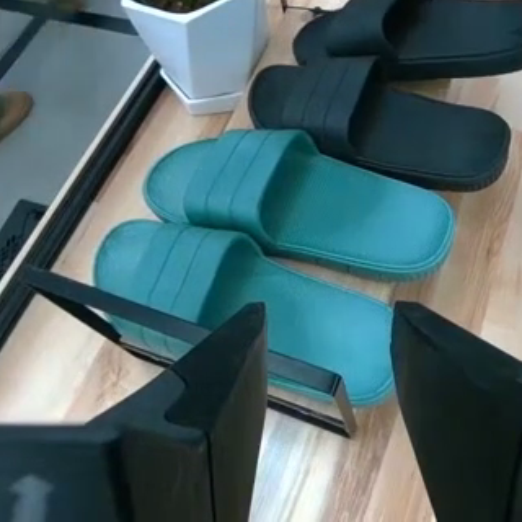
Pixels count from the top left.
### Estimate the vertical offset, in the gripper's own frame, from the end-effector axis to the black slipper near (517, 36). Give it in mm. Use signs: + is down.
-60

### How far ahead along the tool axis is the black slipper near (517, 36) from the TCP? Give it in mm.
339

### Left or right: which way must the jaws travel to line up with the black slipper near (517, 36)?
right

